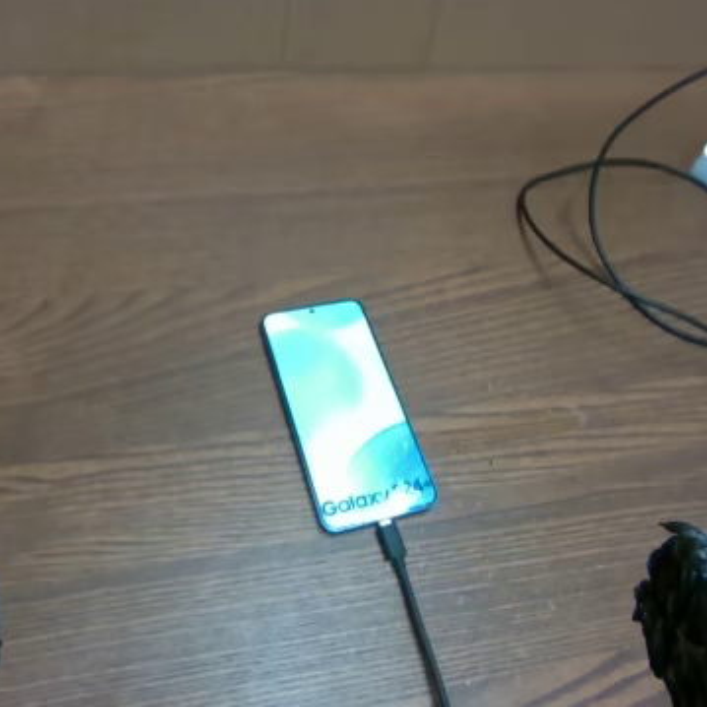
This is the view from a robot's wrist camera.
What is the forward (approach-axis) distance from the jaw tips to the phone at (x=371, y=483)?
0.25m along the approach axis.
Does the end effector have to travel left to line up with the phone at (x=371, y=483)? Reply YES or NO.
NO
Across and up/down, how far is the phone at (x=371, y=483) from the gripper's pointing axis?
Move the gripper 0.04m to the right and 0.17m down.
